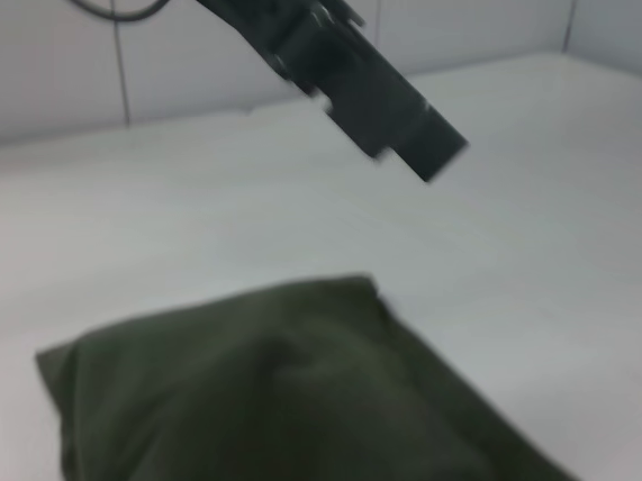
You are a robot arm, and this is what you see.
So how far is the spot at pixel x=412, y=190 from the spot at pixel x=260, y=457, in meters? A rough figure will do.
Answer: 0.39
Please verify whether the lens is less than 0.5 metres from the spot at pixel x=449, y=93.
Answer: no
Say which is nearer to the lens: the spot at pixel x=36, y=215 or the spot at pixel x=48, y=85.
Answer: spot at pixel x=36, y=215
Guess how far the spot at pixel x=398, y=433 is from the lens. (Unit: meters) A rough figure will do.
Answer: 0.41
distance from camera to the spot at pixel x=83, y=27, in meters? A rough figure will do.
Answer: 0.83
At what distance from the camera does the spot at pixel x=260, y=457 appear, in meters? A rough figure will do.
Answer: 0.39
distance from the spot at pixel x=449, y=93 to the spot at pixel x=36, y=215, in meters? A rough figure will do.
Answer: 0.60
